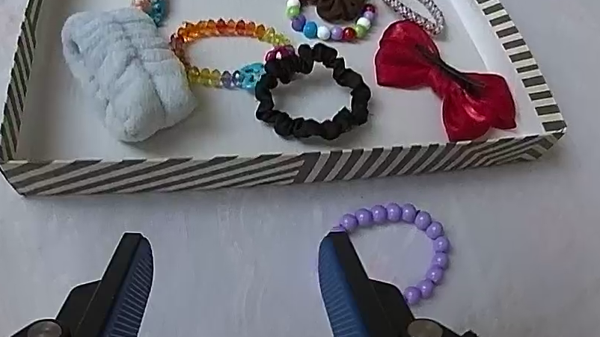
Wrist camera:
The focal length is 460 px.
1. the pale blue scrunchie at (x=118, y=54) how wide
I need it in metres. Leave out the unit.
0.052
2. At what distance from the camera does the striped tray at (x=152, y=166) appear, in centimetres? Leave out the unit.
20.5
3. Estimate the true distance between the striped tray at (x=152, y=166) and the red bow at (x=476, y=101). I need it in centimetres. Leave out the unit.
20.8
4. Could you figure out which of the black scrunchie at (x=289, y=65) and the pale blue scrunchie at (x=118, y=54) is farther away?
black scrunchie
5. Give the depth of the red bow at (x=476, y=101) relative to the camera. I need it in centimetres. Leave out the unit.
27.1
